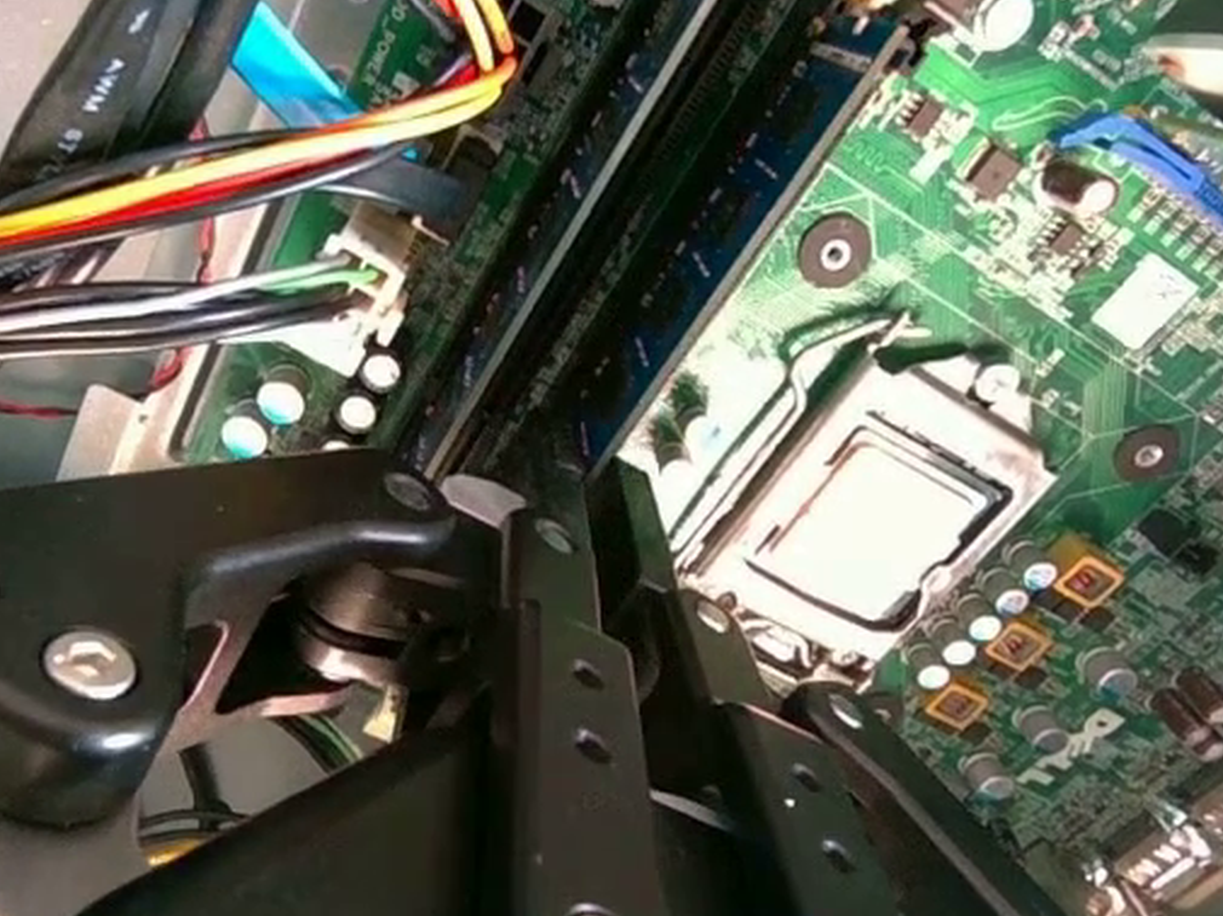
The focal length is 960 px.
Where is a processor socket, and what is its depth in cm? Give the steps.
Pixel: (894, 485)
Endpoints: (753, 618), (975, 402)
Size in the image = sqrt((975 - 753)^2 + (618 - 402)^2) = 310 px
Real size: about 5.7 cm
Depth = focal length * real size / size in the image = 960 * 5.7 / 310 = 17.7 cm
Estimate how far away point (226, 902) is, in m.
0.064
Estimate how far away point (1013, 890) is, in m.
0.099
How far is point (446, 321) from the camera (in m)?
0.159
